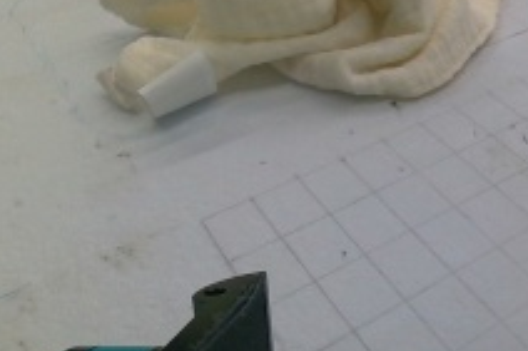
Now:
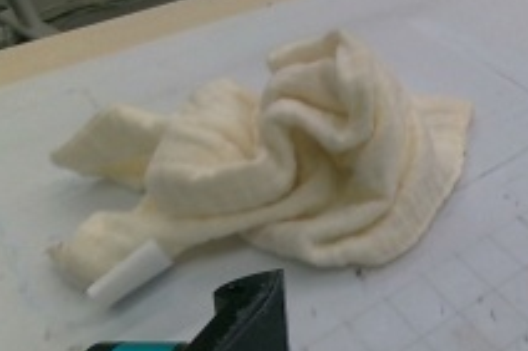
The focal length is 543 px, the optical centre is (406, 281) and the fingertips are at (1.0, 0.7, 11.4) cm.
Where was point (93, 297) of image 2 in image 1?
[141, 104]
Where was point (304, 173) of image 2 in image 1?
[343, 11]
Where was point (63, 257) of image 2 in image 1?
[112, 80]
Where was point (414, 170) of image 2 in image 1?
[450, 10]
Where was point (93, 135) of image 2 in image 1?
out of view
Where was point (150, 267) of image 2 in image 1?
[197, 83]
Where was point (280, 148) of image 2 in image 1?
out of view
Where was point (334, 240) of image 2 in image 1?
[373, 69]
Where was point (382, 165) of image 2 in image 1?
out of view
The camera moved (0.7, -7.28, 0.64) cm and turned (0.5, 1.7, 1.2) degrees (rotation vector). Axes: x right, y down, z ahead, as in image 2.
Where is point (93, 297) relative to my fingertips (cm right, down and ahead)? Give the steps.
In image 1: (141, 104)
Lens distortion: small
With the camera's turn undone = (141, 104) rotated by (-0.5, -1.7, -1.2) degrees = (118, 112)
Disparity in y = 112 − 297 = -185 px
Pixels from centre = 112 − 281 = -169 px
Depth = (focal length × move down − pixels from centre × move ahead) / disparity = (543 × (-7.28) − (-169) × 0.64) / (-185) = (-3953.04 − (-108.16)) / (-185) = -3844.88 / (-185) = 20.8 cm
Right of the camera = (x − centre x) × depth / focal length = (93 − 406) × 20.8 / 543 = -12.0 cm
Down from the camera = (y − centre y) × depth / focal length = (297 − 281) × 20.8 / 543 = 0.6 cm
From the fingertips = (right, down, depth) − fingertips = (-12.0, 0.6, 20.8) − (1.0, 0.7, 11.4) = (-13.0, -0.1, 9.4) cm
Between the fingers? no
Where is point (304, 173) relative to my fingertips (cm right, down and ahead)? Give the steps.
In image 1: (343, 11)
Lens distortion: small
With the camera's turn undone = (343, 11) rotated by (-0.5, -1.7, -1.2) degrees = (321, 17)
Disparity in y = 17 − 173 = -156 px
Pixels from centre = 17 − 281 = -264 px
Depth = (focal length × move down − pixels from centre × move ahead) / disparity = (543 × (-7.28) − (-264) × 0.64) / (-156) = (-3953.04 − (-168.96)) / (-156) = -3784.08 / (-156) = 24.3 cm
Right of the camera = (x − centre x) × depth / focal length = (304 − 406) × 24.3 / 543 = -4.6 cm
Down from the camera = (y − centre y) × depth / focal length = (173 − 281) × 24.3 / 543 = -4.8 cm
From the fingertips = (right, down, depth) − fingertips = (-4.6, -4.8, 24.3) − (1.0, 0.7, 11.4) = (-5.6, -5.5, 12.9) cm
Between the fingers? no
